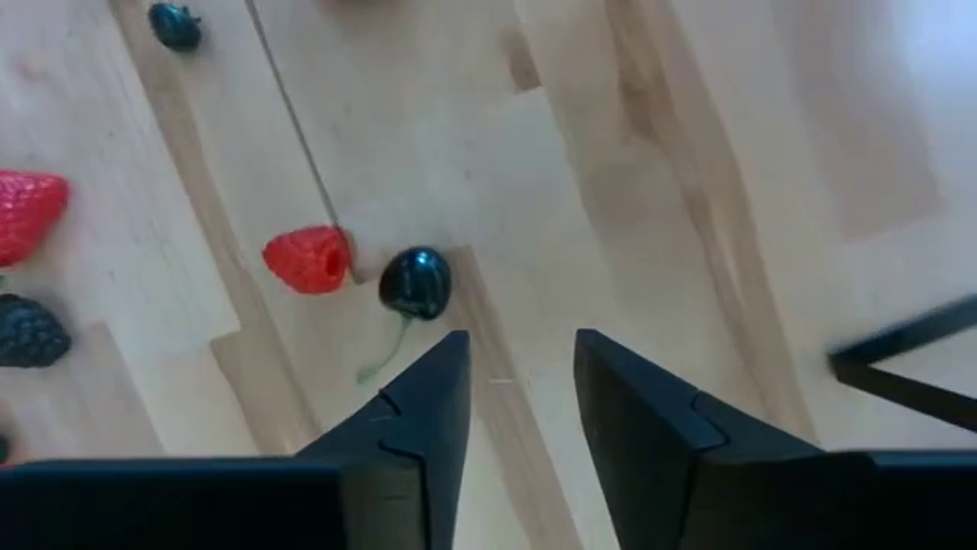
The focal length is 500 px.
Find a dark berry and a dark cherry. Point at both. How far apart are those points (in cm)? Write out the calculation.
Dark berry: pixel (35, 341), depth: about 16.4 cm
Dark cherry: pixel (415, 281), depth: about 16.2 cm
Offset across the image: about 12.8 cm
Depth offset = 16.4 - 16.2 = 0.2 cm
Straight-line distance = sqrt(offset across the image^2 + depth offset^2) = sqrt(12.8^2 + 0.2^2) = 12.8 cm
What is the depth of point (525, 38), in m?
0.17
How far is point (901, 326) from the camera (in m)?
0.19
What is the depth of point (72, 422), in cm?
17.6
